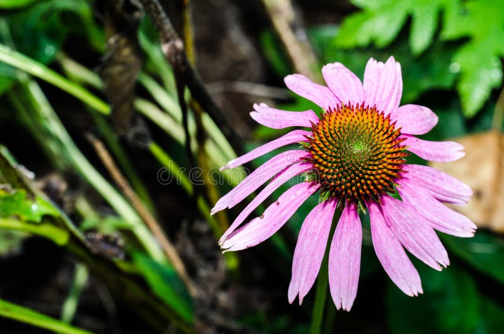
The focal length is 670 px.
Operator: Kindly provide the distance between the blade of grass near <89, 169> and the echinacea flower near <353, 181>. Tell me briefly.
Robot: roughly 147 mm
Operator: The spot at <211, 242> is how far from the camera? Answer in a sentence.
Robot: I'd say 320 mm.
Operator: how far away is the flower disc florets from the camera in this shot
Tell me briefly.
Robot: Maybe 217 mm.
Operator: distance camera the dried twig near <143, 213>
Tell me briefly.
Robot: Approximately 291 mm.
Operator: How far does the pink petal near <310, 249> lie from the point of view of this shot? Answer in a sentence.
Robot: The depth is 203 mm.
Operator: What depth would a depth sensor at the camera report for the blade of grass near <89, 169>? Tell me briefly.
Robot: About 310 mm from the camera.
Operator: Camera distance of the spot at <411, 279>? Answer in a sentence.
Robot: I'd say 198 mm.
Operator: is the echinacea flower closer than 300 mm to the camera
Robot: yes
